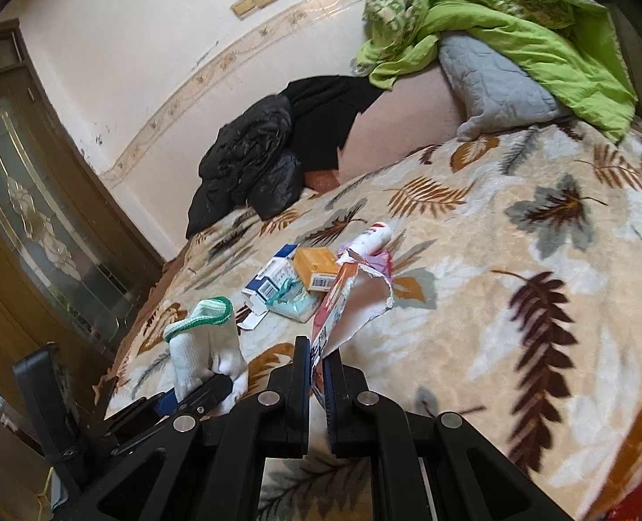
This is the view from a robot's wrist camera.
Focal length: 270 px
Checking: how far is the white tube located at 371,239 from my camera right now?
334 millimeters or so.
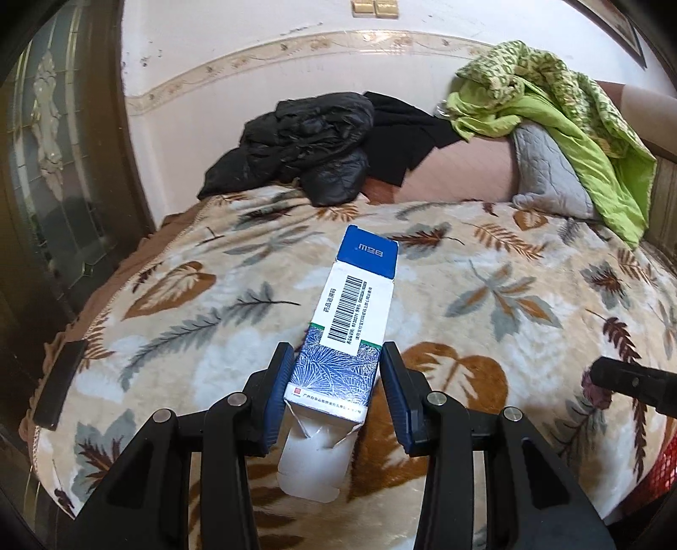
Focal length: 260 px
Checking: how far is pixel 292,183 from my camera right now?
633 millimeters or so.
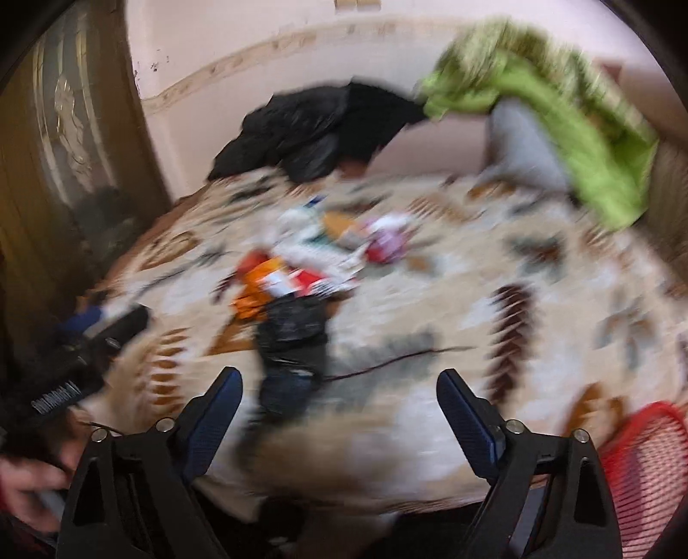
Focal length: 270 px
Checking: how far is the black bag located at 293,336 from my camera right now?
208 millimeters or so.
